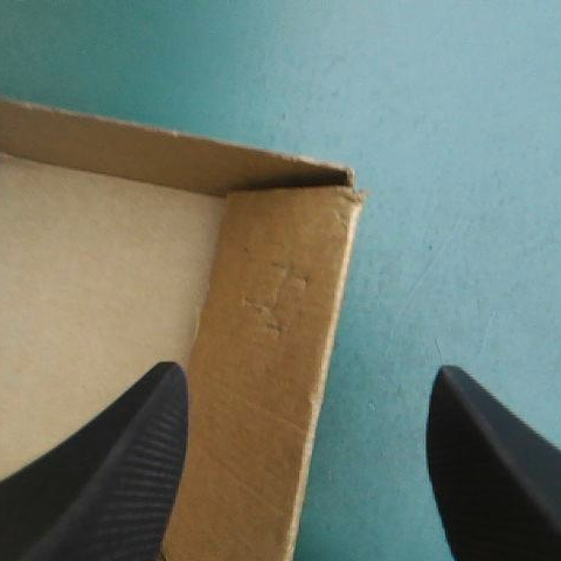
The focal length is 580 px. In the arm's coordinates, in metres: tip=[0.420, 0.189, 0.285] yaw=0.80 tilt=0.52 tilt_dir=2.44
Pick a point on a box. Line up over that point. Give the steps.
Box: at (104, 248)
Going straight down, the gripper lands at: (313, 381)
Offset right in the image: about -0.114 m
Offset up in the image: about 0.063 m
Image right, in the arm's axes = (cos(yaw), sin(yaw)) = (cos(0.80), sin(0.80)) = (0.697, 0.717)
Image up, in the arm's axes = (-sin(yaw), cos(yaw)) = (-0.717, 0.697)
Move = offset right * image right + offset up * image up = -0.114 * (0.697, 0.717) + 0.063 * (-0.717, 0.697) = (-0.125, -0.038) m
Target = tip + move = (0.420, 0.189) + (-0.125, -0.038) = (0.295, 0.151) m
Length of the move = sqrt((-0.125)^2 + (-0.038)^2) = 0.131 m
Lined up before moving (within 0.02 m)? 0.131 >= 0.02, so no
